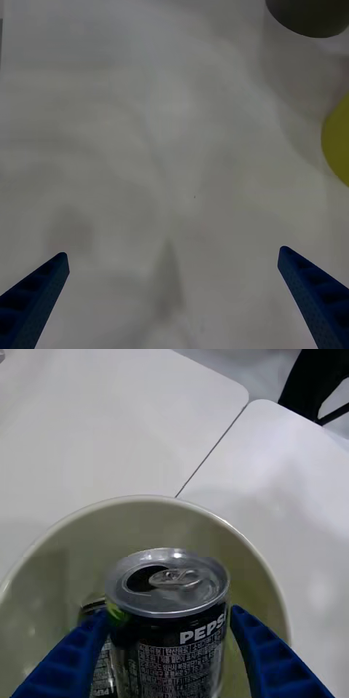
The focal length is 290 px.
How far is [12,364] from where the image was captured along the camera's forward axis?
1.967ft

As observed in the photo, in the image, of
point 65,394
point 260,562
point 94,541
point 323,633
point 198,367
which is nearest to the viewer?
point 260,562

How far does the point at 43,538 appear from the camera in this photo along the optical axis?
0.693ft

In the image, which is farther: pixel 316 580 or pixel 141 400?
pixel 141 400

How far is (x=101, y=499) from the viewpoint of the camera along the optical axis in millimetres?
483

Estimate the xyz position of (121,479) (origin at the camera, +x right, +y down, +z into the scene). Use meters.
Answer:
(-0.092, -0.076, 0.500)

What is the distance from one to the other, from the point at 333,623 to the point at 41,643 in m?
0.396

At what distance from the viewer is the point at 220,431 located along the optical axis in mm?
552

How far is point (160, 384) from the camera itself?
0.596m

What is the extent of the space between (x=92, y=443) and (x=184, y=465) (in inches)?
6.87

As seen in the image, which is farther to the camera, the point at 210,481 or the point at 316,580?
the point at 210,481

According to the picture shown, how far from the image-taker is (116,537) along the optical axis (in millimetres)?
260

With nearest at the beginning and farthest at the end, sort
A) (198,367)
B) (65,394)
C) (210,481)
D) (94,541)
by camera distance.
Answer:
1. (94,541)
2. (210,481)
3. (65,394)
4. (198,367)

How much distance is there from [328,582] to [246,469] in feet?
0.770

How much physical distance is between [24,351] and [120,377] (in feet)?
0.712

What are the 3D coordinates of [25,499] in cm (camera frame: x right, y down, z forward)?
(-25.0, -3.9, 47.6)

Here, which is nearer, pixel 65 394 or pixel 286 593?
pixel 286 593

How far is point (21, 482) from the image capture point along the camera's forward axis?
48.8 centimetres

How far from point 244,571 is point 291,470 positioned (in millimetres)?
358

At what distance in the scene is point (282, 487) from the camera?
1.666 ft

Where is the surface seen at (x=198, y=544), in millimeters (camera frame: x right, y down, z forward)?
(21, 18, 251)

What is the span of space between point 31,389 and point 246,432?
0.432 meters

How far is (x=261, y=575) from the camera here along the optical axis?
214 mm
